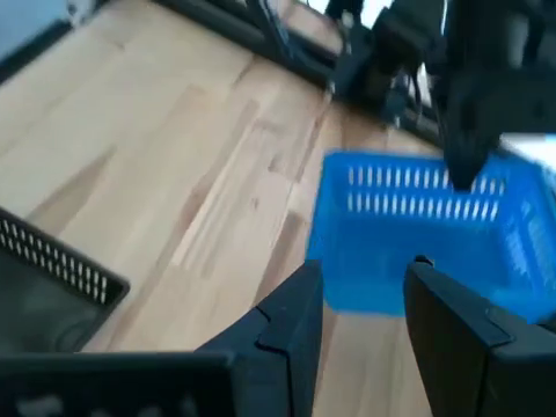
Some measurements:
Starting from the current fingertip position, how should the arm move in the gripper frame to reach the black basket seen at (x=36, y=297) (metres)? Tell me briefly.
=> Go 0.247 m to the left, 0.115 m down and 0.158 m forward.
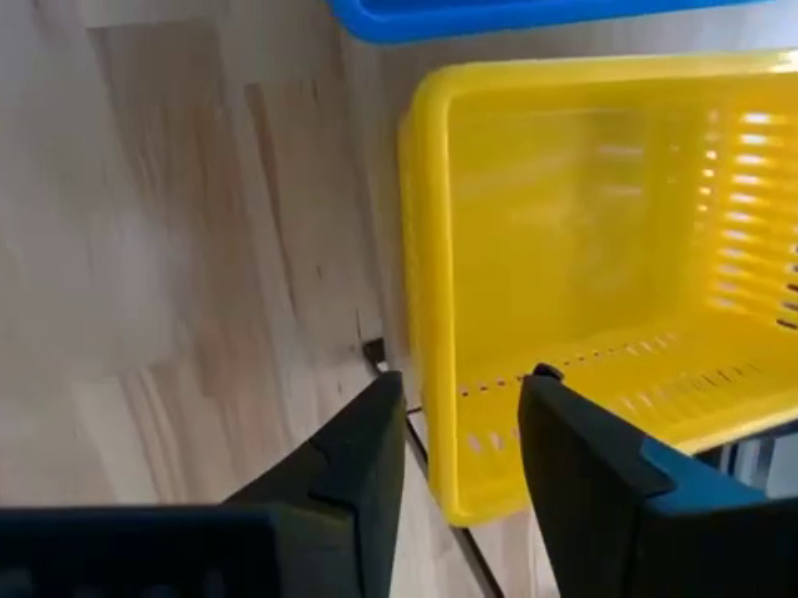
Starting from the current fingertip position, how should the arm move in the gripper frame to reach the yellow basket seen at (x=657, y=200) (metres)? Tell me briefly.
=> Go 0.095 m to the right, 0.015 m up and 0.136 m forward.
